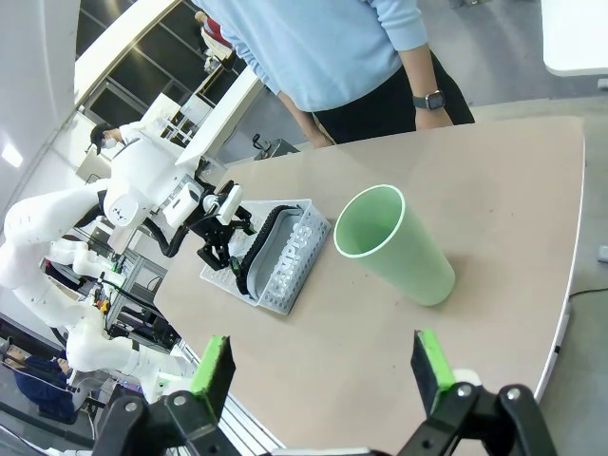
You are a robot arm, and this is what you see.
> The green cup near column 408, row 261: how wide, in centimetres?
7.0
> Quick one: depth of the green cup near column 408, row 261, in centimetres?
33.3
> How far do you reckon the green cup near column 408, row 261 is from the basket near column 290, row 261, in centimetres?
28.4
